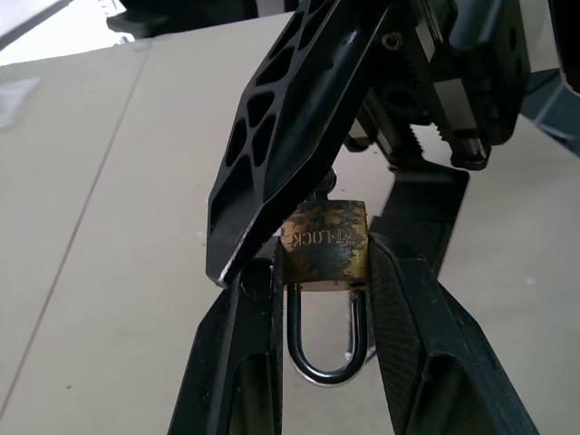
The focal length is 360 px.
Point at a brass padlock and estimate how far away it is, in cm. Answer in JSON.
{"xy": [324, 235], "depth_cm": 9.1}
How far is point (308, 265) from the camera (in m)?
0.090
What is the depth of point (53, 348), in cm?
27.1
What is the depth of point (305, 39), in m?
0.084
